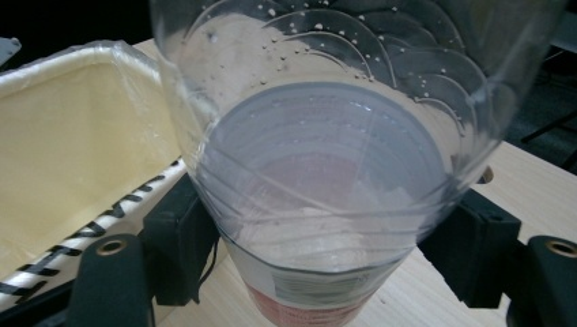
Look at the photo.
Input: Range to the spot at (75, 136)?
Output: 9.6 inches
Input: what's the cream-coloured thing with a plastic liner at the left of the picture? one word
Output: bin
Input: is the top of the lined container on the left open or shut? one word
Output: open
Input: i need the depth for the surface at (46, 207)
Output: 10.0 inches
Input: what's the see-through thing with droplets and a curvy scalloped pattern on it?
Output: it's a clear plastic container.
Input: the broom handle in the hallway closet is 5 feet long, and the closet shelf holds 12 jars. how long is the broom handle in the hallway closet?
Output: the broom handle is 5 feet long.
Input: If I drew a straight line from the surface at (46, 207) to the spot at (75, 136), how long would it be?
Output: 2.7 inches
